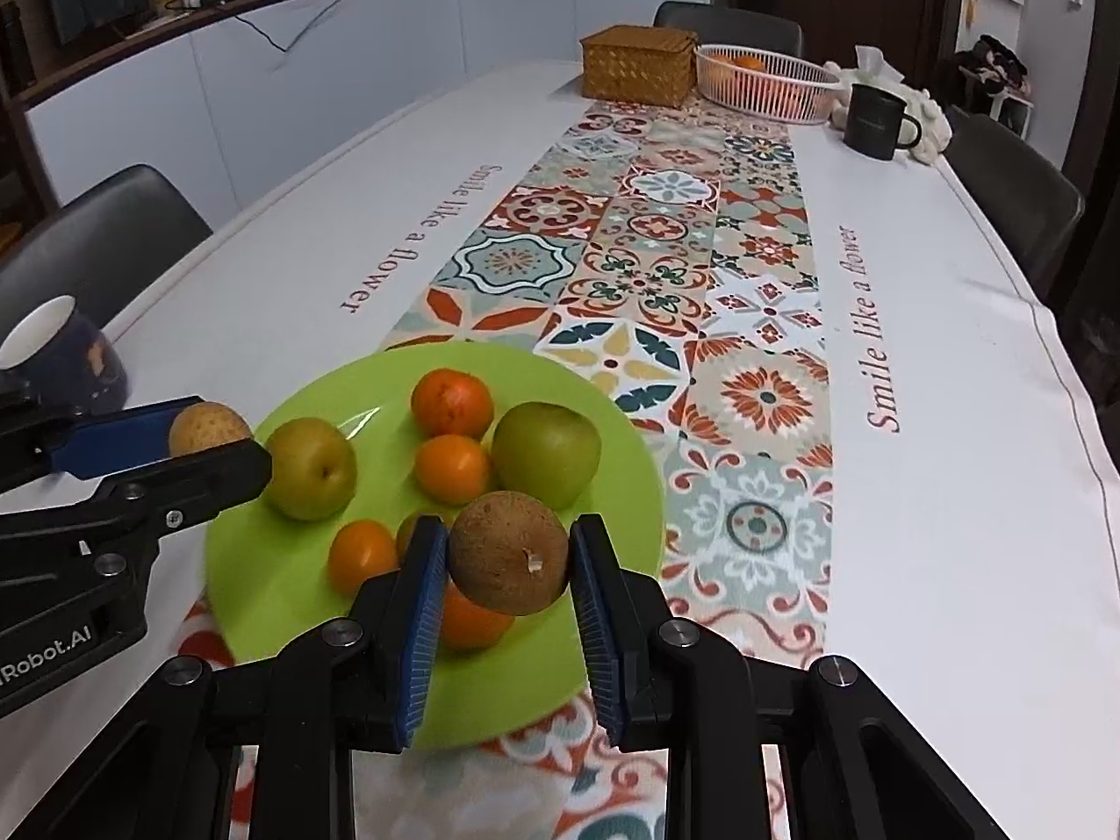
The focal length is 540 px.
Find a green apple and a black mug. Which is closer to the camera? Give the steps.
Green apple: at (546, 453), depth: about 22.8 cm
Black mug: at (878, 111), depth: about 55.0 cm
Comparison: 22.8 < 55.0
Closer: green apple
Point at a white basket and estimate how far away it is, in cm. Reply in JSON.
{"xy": [790, 92], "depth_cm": 63.2}
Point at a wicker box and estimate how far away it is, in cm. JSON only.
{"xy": [629, 64], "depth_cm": 68.1}
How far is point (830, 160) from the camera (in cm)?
57.4
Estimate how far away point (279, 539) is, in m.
0.24
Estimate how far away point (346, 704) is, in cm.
6.1
